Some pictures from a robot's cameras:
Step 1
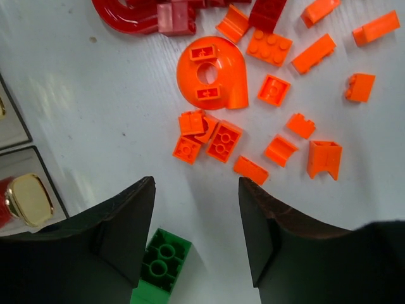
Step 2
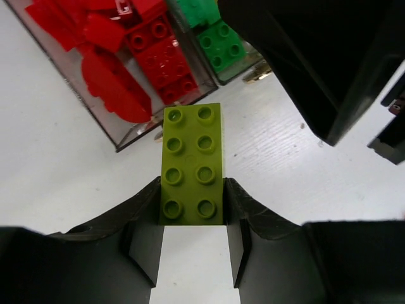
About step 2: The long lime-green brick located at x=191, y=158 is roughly 0.031 m across.
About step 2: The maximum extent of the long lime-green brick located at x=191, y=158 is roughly 0.061 m.
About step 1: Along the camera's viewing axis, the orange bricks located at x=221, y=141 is 0.167 m out.
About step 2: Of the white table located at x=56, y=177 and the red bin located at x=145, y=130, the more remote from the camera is the white table.
